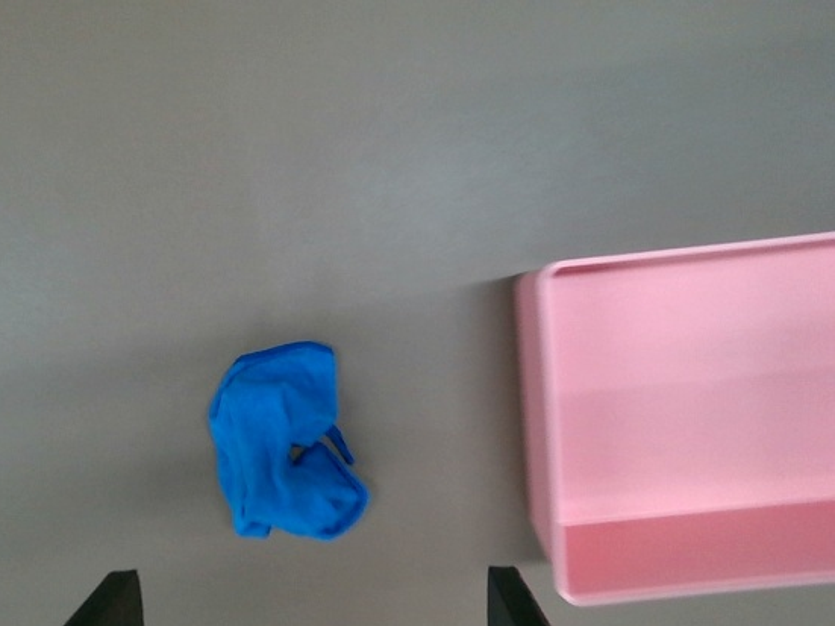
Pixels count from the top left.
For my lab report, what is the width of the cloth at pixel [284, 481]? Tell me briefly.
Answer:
The cloth at pixel [284, 481] has a width of 10.3 cm.
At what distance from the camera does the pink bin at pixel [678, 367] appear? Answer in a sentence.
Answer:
The scene depth at the pink bin at pixel [678, 367] is 47.4 cm.
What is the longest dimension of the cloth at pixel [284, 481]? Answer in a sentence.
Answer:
The length of the cloth at pixel [284, 481] is about 15.3 cm.
